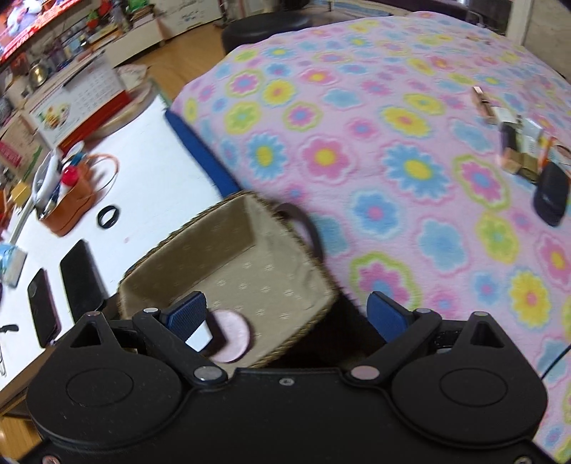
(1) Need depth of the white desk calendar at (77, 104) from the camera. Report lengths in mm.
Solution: 440 millimeters
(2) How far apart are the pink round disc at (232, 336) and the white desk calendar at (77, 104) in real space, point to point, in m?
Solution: 0.64 meters
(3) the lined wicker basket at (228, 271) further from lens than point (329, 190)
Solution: yes
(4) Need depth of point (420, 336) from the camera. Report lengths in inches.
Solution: 3 inches
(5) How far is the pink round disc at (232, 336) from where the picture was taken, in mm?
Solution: 328 millimeters
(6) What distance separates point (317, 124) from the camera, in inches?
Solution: 12 inches
